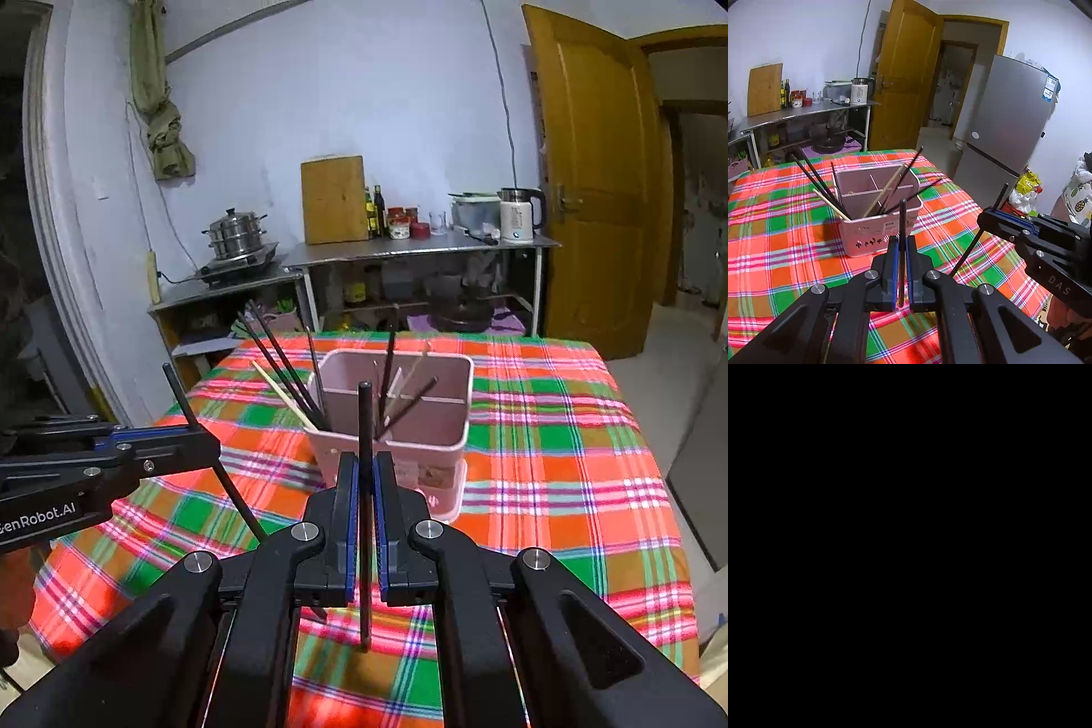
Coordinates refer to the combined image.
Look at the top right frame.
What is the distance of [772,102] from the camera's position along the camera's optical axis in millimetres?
999

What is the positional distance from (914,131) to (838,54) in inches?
54.45

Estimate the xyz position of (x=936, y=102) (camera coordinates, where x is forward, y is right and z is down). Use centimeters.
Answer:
(355.9, 59.5, -179.2)

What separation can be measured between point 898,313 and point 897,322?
1.6 centimetres

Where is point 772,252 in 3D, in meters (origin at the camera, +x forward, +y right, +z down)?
(0.249, -0.286, 0.139)

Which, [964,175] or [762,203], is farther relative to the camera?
[964,175]

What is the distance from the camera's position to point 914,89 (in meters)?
1.804

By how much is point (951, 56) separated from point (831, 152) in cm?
327.7

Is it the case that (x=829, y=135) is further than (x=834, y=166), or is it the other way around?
(x=829, y=135)

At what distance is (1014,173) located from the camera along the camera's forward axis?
3.604 feet

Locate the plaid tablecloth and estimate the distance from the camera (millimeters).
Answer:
(773, 241), 269 millimeters

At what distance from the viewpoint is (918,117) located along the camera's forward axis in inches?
84.65

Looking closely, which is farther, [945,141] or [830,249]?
[945,141]

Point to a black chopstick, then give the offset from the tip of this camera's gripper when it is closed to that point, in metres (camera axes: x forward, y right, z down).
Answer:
[902,246], offset (-0.018, 0.000, -0.003)

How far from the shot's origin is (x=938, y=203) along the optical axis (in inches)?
19.28

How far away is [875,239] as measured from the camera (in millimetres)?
309

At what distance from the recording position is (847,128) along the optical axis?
1.687 m

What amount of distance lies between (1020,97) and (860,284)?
1.287 meters

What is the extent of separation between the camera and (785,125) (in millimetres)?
1185
